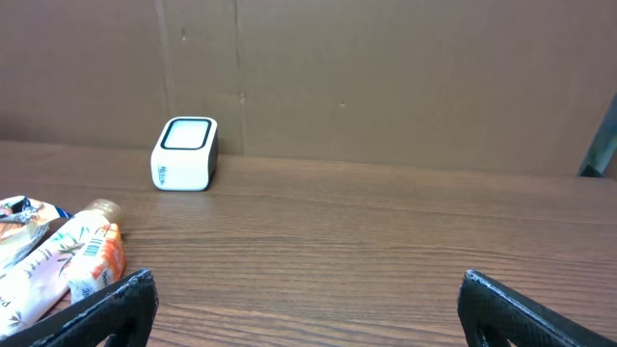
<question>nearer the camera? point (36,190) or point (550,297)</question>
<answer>point (550,297)</answer>
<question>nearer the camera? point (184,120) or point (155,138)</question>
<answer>point (184,120)</answer>
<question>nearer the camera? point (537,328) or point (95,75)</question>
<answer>point (537,328)</answer>
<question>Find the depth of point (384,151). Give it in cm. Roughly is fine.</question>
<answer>63</answer>
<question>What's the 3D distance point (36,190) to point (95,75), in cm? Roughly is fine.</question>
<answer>25</answer>
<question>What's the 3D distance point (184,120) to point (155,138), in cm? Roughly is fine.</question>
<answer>15</answer>
